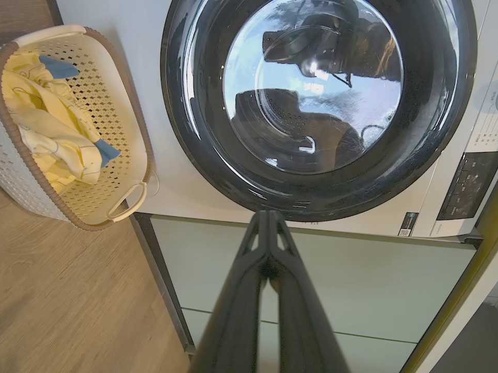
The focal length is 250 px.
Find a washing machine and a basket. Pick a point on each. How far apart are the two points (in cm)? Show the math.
Washing machine: pixel (336, 109), depth ≈ 44.3 cm
Basket: pixel (85, 206), depth ≈ 44.8 cm
Difference in the image plane ≈ 48.0 cm
Depth difference = 44.8 - 44.3 = 0.5 cm
Total distance = sqrt(difference in the image plane^2 + depth difference^2) = sqrt(48.0^2 + 0.5^2) = 48.0 cm
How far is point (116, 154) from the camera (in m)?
0.461
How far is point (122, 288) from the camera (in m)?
0.690
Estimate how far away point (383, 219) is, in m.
0.519
